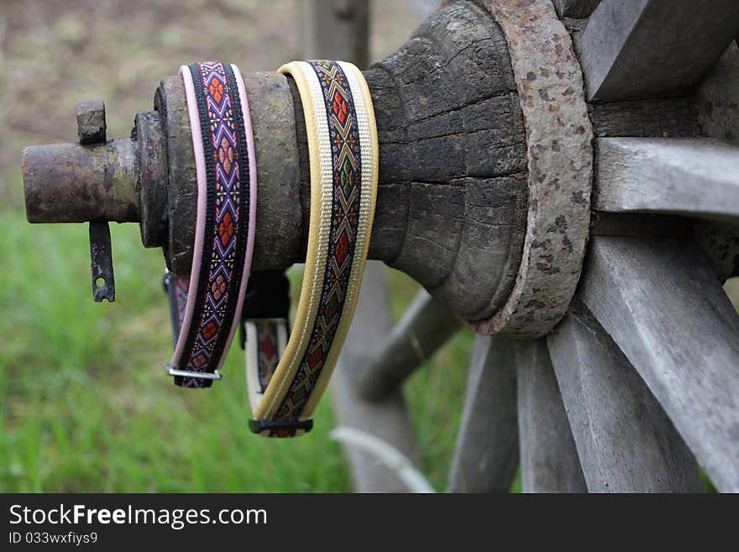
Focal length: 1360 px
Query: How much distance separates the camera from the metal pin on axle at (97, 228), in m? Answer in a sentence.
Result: The depth of the metal pin on axle at (97, 228) is 0.80m.
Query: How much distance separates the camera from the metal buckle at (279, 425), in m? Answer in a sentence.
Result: The depth of the metal buckle at (279, 425) is 0.89m.
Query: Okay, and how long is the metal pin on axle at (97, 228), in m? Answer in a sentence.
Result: End to end, the metal pin on axle at (97, 228) spans about 0.11m.
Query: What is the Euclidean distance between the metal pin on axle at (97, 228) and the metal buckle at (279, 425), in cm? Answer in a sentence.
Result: The distance of the metal pin on axle at (97, 228) from the metal buckle at (279, 425) is about 19cm.
